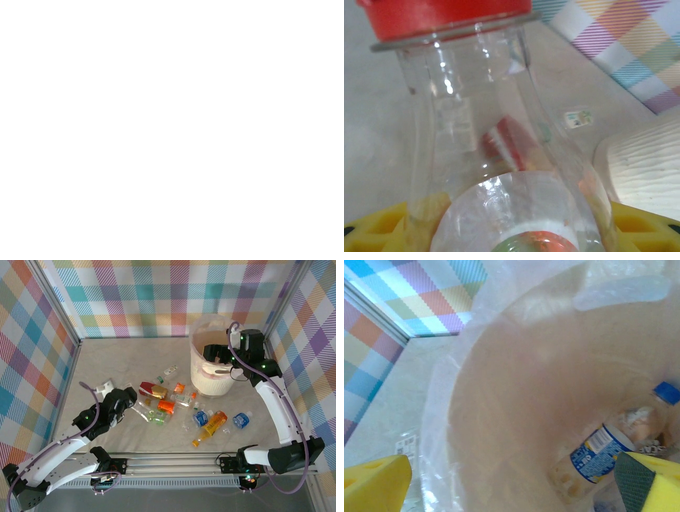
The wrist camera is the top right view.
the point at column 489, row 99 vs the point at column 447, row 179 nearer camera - The point at column 447, row 179
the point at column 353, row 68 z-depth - 27.2 cm
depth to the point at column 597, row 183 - 42.3 cm
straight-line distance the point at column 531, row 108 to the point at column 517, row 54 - 13.0 cm
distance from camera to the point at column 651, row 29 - 51.7 cm
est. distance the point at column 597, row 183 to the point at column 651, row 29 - 41.7 cm
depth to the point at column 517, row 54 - 44.9 cm
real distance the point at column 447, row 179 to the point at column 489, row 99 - 15.6 cm
